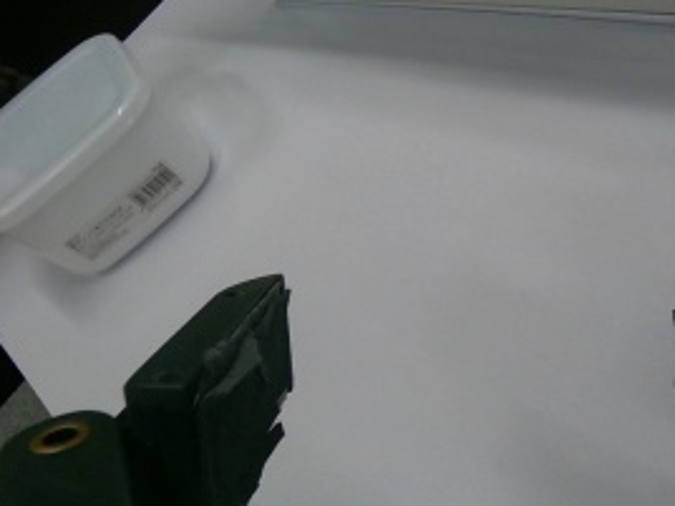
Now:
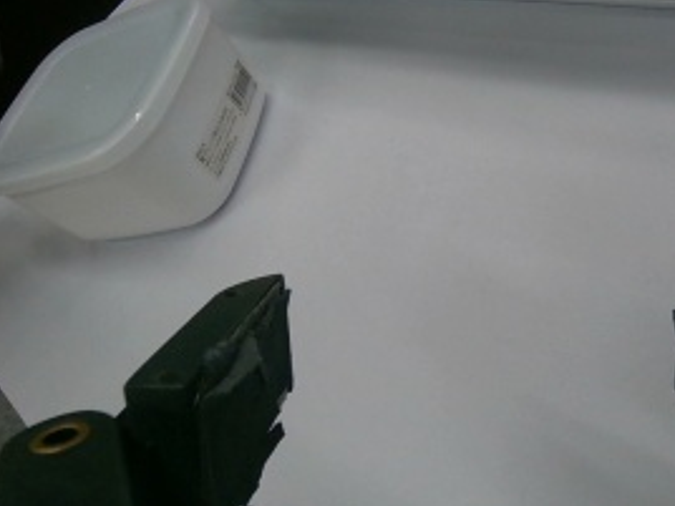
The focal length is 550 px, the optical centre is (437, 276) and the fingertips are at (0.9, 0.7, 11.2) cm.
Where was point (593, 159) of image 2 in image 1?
[609, 171]
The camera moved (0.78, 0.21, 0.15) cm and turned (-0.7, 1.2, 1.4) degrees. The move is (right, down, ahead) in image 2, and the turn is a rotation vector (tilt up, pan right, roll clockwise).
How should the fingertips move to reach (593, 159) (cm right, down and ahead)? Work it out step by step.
In image 1: (609, 171)
Lens distortion: too large to triangulate
Depth ≈ 20.7 cm
Right of the camera = (x - centre x) × depth / focal length = (593 - 437) × 20.7 / 550 = 5.9 cm
Down from the camera = (y - centre y) × depth / focal length = (159 - 276) × 20.7 / 550 = -4.4 cm
From the fingertips = (right, down, depth) - fingertips = (5.9, -4.4, 20.7) - (0.9, 0.7, 11.2) = (5.0, -5.1, 9.5) cm
Would the fingertips close on that exact spot? no
